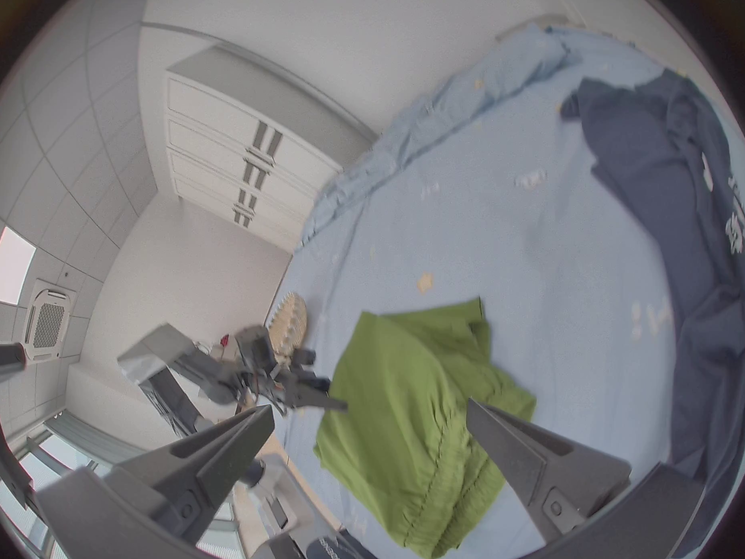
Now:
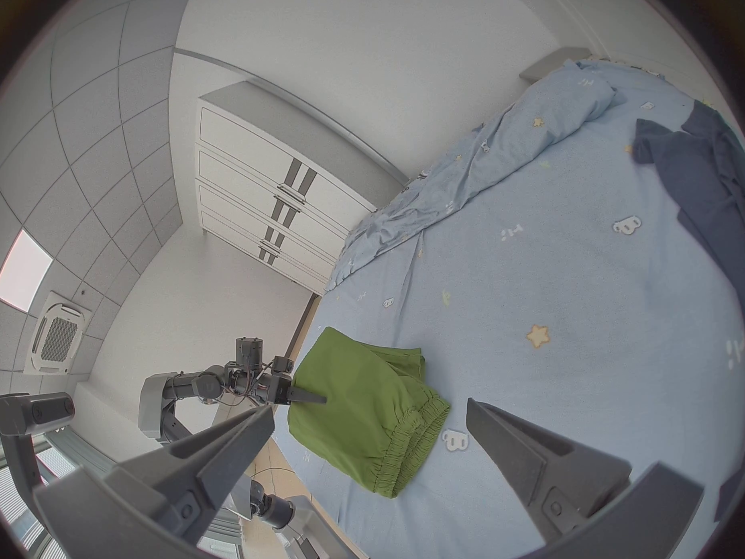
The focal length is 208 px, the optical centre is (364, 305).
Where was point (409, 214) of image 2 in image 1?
[361, 175]
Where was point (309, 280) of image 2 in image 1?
[283, 240]
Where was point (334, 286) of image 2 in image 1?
[302, 246]
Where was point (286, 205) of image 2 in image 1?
[256, 168]
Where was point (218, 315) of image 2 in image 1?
[199, 281]
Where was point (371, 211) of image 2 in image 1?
[337, 171]
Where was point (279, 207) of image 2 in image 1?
[249, 170]
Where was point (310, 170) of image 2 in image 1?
[276, 132]
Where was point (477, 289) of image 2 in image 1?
[393, 243]
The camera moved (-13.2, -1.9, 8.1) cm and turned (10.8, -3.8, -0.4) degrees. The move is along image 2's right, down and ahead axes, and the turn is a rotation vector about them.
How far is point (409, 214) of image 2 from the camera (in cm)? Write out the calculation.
In image 1: (361, 175)
Lens distortion: too large to triangulate
Estimated depth ≈ 75.0 cm
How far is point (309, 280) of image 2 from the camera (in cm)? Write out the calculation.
In image 1: (283, 240)
Lens distortion: small
Corrected for the turn = (283, 240) rotated by (-10.8, 3.8, 0.4) degrees = (302, 282)
Shift in x = 302 - 309 = -7 px, too small to triangulate
Estimated depth ≈ 246.0 cm
